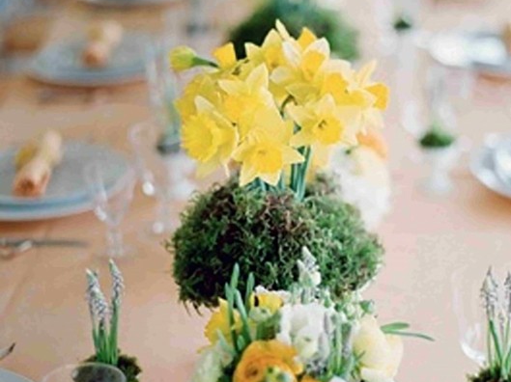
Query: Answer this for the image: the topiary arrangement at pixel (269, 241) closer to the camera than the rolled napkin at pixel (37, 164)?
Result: yes
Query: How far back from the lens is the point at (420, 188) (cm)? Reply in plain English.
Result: Along the camera's viewing axis, the point at (420, 188) is 241.2 cm out.
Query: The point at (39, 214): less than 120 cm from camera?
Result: no
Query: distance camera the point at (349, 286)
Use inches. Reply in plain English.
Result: The estimated depth of the point at (349, 286) from the camera is 72.7 in.
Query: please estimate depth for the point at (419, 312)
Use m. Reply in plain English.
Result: The point at (419, 312) sits 2.035 m from the camera.
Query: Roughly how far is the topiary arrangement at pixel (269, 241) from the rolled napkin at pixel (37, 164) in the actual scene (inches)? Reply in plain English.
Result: The topiary arrangement at pixel (269, 241) and the rolled napkin at pixel (37, 164) are 26.1 in apart.
